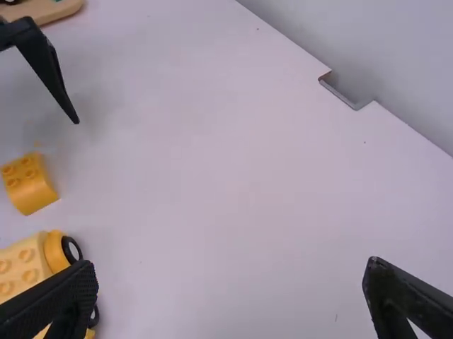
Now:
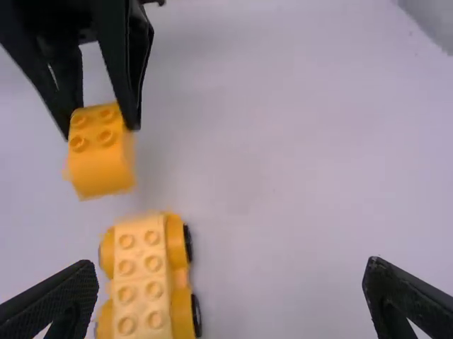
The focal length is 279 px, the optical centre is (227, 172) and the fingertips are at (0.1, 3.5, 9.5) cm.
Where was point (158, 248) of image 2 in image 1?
[34, 262]
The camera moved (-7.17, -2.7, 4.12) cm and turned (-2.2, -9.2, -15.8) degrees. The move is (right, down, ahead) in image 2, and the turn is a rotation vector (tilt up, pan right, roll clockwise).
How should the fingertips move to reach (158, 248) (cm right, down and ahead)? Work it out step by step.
Same point in image 1: (34, 262)
Lens distortion: small
Without the rotation = (34, 262) rotated by (2.2, 9.2, 15.8) degrees = (81, 198)
Shift in x = 81 - 158 = -77 px
Pixels from centre = 81 - 227 = -146 px
Depth = (focal length * move right - pixels from centre * move ahead) / shift = (279 * (-7.17) - (-146) * 4.12) / (-77) = (-2000.43 - (-601.52)) / (-77) = -1398.91 / (-77) = 18.2 cm
Right of the camera = (x - centre x) * depth / focal length = (158 - 227) * 18.2 / 279 = -4.5 cm
Down from the camera = (y - centre y) * depth / focal length = (248 - 172) * 18.2 / 279 = 5.0 cm
Offset = (right, down, depth) - fingertips = (-4.5, 5.0, 18.2) - (0.1, 3.5, 9.5) = (-4.6, 1.5, 8.7) cm
Is that point where the fingertips would close? no
